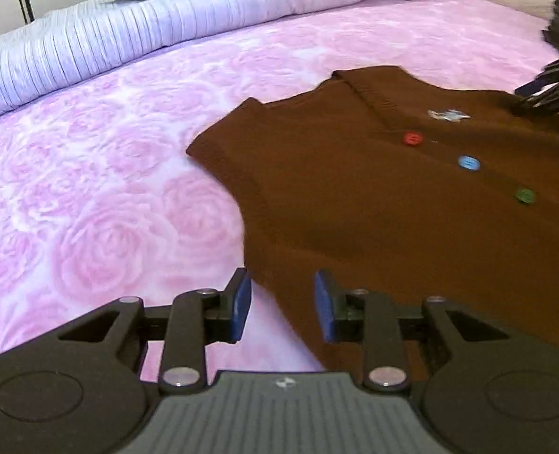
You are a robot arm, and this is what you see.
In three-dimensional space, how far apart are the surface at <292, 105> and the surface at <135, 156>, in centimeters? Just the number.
21.2
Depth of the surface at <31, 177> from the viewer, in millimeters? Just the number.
381
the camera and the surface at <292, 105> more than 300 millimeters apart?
Yes.
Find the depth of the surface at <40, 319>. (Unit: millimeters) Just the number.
237
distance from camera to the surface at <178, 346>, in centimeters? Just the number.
7.3
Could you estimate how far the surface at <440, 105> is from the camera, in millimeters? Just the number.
412
